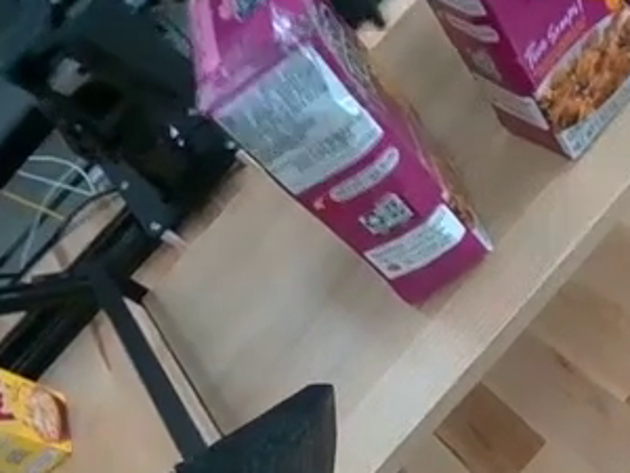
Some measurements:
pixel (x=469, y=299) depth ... 263 millimetres.
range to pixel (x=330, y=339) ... 298 millimetres.
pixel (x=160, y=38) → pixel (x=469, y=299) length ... 163 millimetres.
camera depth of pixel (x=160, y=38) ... 297 millimetres.
